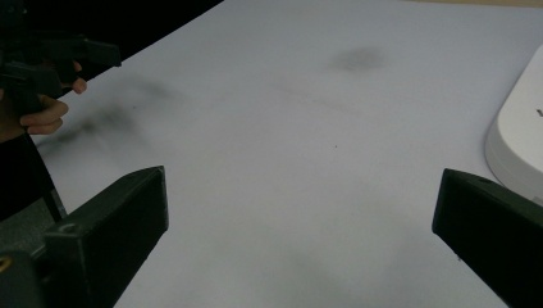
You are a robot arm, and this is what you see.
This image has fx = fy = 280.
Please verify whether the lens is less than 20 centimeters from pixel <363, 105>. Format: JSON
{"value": false}
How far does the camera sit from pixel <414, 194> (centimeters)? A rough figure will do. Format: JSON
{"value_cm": 20}
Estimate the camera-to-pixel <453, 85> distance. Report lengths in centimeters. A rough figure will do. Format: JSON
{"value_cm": 26}
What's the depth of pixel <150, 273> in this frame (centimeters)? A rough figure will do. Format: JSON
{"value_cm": 22}
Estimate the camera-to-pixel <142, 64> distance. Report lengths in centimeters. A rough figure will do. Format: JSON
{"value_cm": 50}
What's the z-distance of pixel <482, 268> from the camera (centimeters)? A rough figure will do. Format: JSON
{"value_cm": 7}
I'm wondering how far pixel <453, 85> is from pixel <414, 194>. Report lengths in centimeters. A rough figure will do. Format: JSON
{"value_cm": 13}
